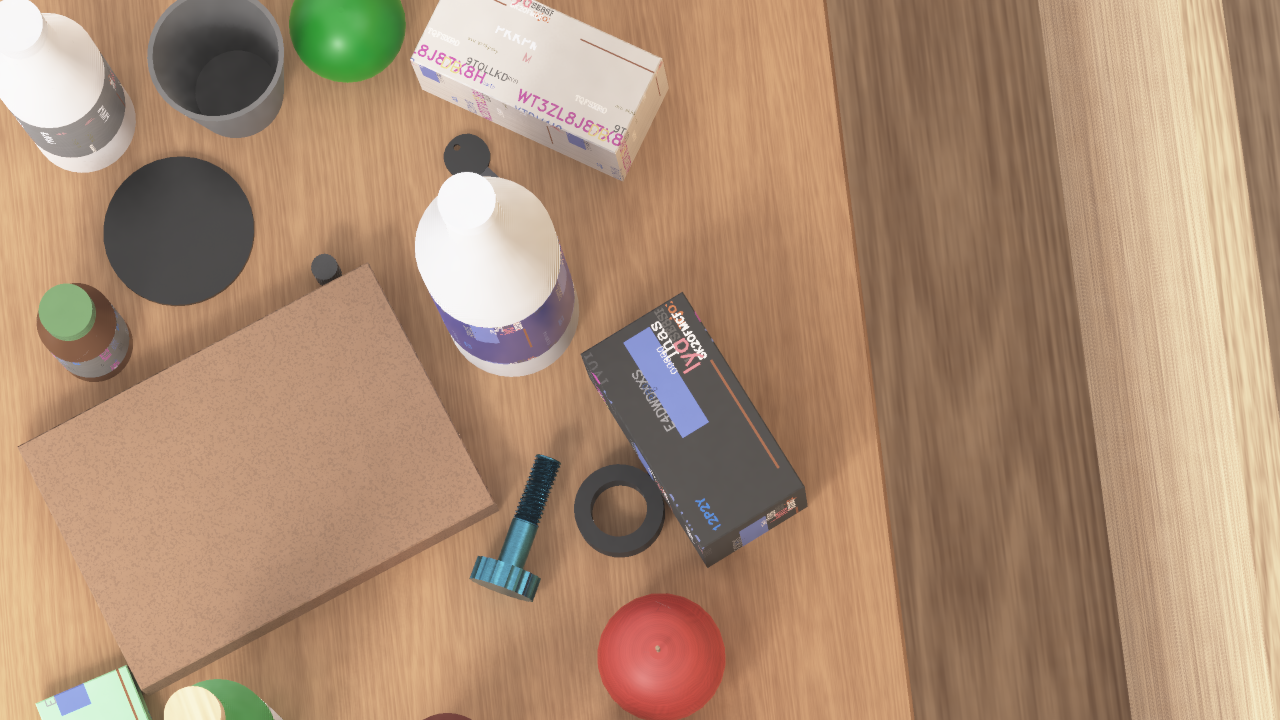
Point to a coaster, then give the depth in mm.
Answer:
(179, 231), 2979 mm

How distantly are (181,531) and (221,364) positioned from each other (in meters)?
0.098

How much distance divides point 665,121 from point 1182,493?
1.336 feet

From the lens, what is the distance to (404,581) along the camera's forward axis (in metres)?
2.939

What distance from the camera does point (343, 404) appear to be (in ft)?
9.608

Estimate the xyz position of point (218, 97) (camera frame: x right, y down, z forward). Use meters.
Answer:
(-0.243, -0.151, 2.992)

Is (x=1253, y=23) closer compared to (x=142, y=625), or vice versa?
(x=142, y=625)

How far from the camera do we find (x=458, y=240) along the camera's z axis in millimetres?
2704

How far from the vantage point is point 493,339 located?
2843 mm

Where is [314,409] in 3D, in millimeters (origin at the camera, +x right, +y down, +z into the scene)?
(-184, 28, 2929)

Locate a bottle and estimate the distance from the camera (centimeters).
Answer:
(497,274), 274.5 centimeters

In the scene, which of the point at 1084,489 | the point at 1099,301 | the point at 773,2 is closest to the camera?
the point at 773,2

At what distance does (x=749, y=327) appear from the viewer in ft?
9.693

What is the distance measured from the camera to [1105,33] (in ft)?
9.652

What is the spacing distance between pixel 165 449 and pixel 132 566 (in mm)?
69

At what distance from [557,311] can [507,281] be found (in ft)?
0.365

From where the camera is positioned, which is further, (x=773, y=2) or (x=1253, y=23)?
(x=1253, y=23)

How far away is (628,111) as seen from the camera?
114.39 inches

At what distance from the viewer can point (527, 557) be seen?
9.574 ft
